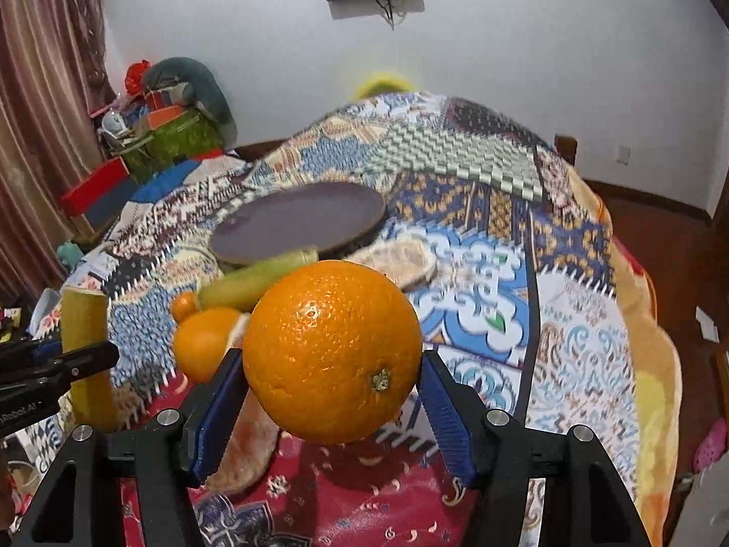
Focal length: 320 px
[request] need width of the large orange at pixel column 332, row 339
Options: 2.4in | 1.4in
[reply] 2.4in
[request] As seen in the photo, which lies farther from the camera: the plate at pixel column 323, row 216 or the large orange at pixel column 332, row 339?
Options: the plate | the large orange
[reply] the plate
